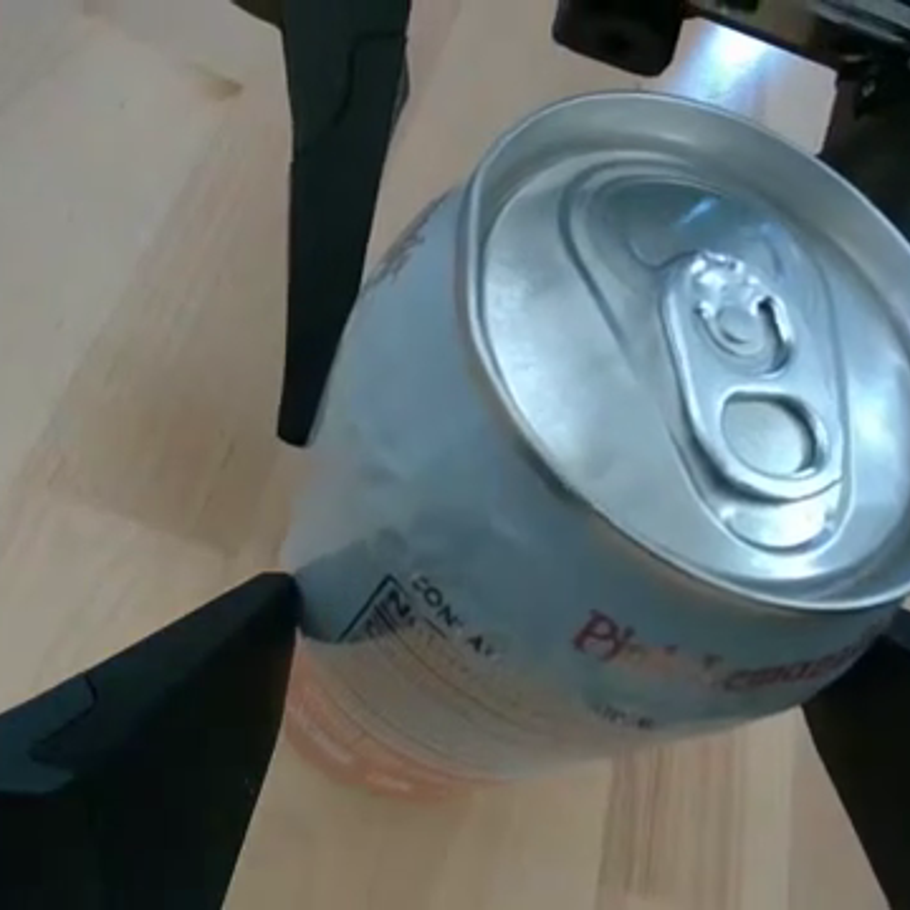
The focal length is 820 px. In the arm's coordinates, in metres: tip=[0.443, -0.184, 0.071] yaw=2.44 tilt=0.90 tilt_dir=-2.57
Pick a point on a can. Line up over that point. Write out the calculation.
Can: pixel (645, 484)
Where the gripper would land: (530, 606)
Gap right in the picture: about -0.011 m (measured in the arm's xy plane; from this camera angle, the point appears right of the landing spot)
Gap up in the picture: about -0.005 m (measured in the arm's xy plane; from this camera angle, the point appears above the landing spot)
Picture right, in the arm's axes = (cos(yaw), sin(yaw)) = (cos(2.44), sin(2.44)) = (-0.764, 0.645)
Picture up, in the arm's axes = (-sin(yaw), cos(yaw)) = (-0.645, -0.764)
Move = gap right * picture right + gap up * picture up = -0.011 * (-0.764, 0.645) + (-0.005) * (-0.645, -0.764) = (0.012, -0.003) m
Goal = tip + move = (0.443, -0.184) + (0.012, -0.003) = (0.455, -0.187) m
Length of the move = sqrt(0.012^2 + (-0.003)^2) = 0.012 m
Lined up already (within 0.02 m)? 0.012 < 0.02, so yes
